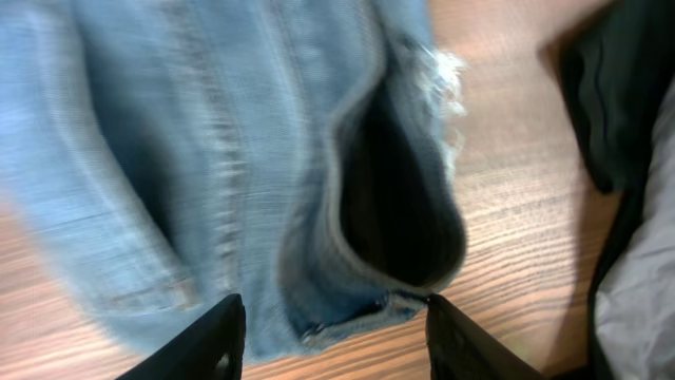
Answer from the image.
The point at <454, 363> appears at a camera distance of 3.0 in.
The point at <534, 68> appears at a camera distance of 9.7 in.
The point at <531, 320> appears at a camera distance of 13.3 in.
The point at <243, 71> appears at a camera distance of 7.3 in.
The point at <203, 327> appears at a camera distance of 2.9 in.
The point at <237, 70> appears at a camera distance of 7.3 in.
